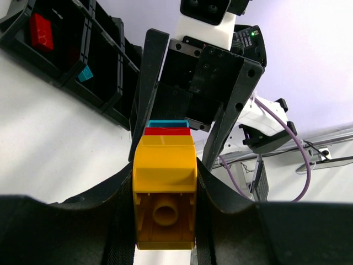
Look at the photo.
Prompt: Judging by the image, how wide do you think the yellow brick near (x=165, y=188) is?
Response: ~3.0 centimetres

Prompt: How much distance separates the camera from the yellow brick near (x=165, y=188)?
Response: ~10.3 centimetres

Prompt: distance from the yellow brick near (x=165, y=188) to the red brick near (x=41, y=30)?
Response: ~46.7 centimetres

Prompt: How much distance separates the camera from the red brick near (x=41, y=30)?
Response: ~41.8 centimetres

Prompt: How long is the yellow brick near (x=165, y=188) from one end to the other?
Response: ~7.2 centimetres

